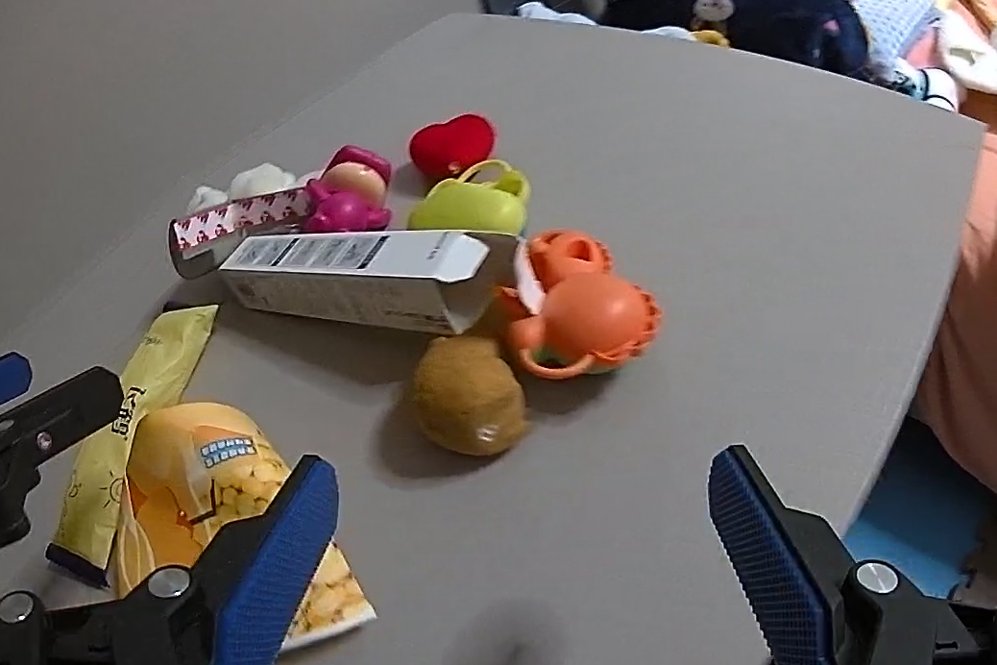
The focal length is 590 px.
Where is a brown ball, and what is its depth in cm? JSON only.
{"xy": [466, 410], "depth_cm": 18.2}
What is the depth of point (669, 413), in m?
0.20
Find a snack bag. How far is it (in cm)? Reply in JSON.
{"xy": [211, 478], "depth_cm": 16.3}
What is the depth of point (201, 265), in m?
0.27
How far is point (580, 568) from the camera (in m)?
0.17
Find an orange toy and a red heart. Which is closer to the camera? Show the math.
Orange toy: pixel (586, 314), depth ~ 19.7 cm
Red heart: pixel (453, 141), depth ~ 31.0 cm
Compare the depths: 19.7 < 31.0
Closer to the camera: orange toy
